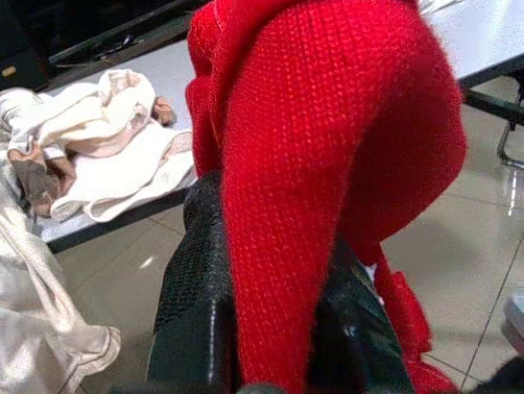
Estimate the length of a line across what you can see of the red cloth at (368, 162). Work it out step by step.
Actual span ~ 6.4 cm
Edges: (196, 162), (462, 162)
Span in the image = 462 - 196 = 266 px
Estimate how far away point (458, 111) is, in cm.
6.4
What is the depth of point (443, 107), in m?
0.061
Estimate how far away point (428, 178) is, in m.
0.073
